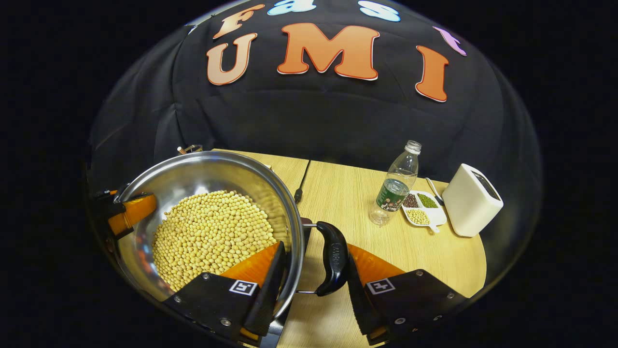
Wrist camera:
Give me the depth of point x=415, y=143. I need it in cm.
~22.7 cm
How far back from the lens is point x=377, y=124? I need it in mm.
~520 mm
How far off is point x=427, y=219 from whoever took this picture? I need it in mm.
~314 mm
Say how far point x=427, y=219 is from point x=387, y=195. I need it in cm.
~18.0 cm
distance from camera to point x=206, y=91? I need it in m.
~0.438 m
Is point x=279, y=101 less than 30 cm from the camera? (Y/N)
N
